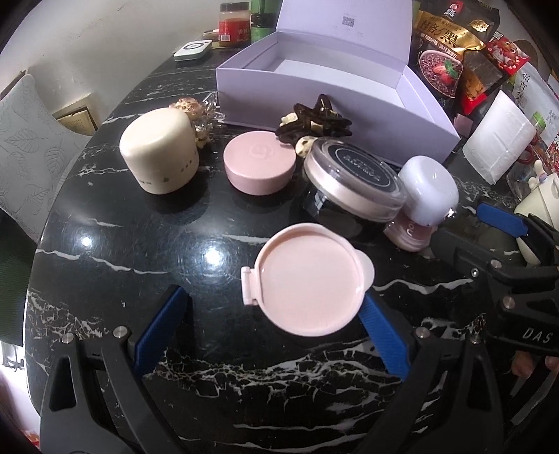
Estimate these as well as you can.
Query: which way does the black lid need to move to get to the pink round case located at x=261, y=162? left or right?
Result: left
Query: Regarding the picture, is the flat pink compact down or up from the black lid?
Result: down
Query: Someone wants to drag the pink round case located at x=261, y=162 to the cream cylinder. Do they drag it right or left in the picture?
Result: left
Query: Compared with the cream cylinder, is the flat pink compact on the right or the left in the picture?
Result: right
